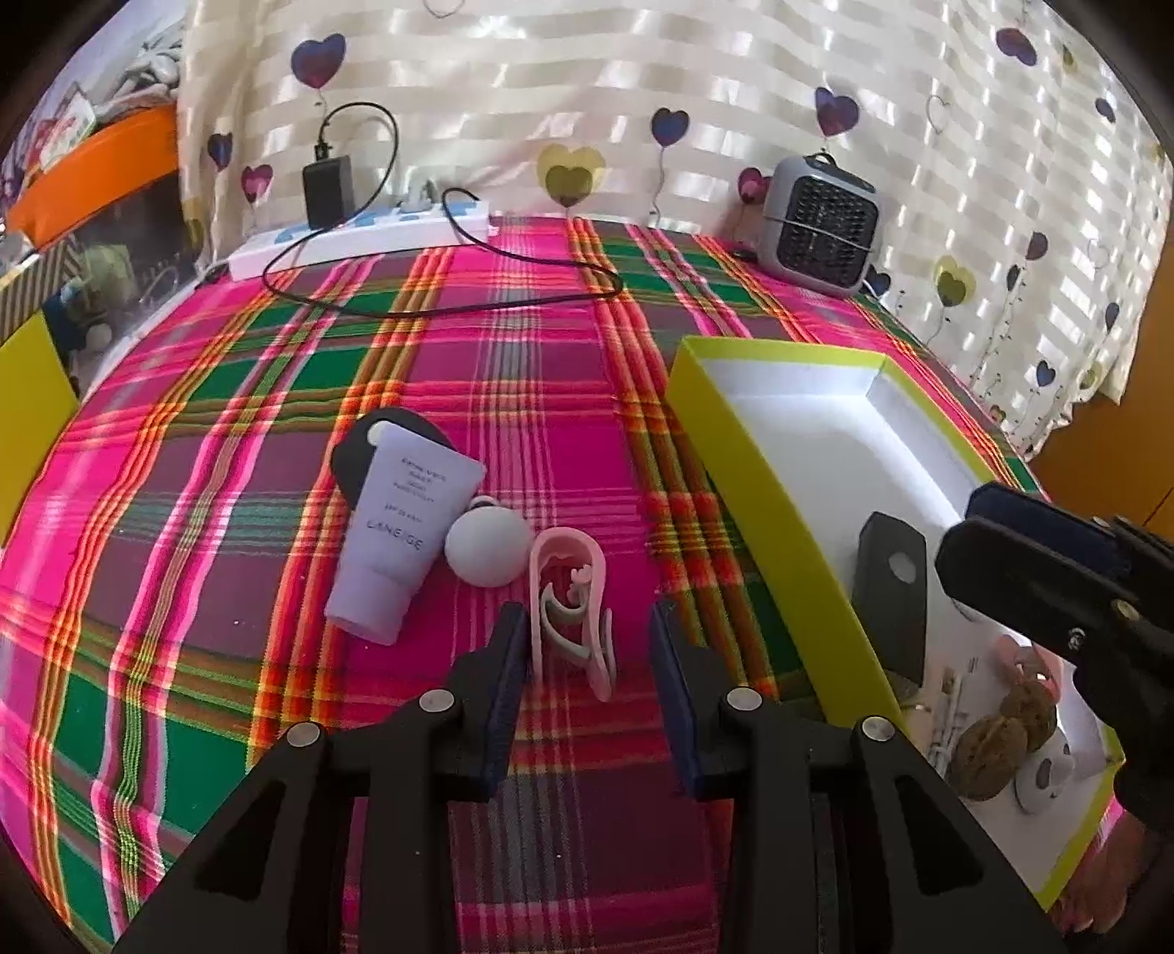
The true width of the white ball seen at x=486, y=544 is 0.9 inches.
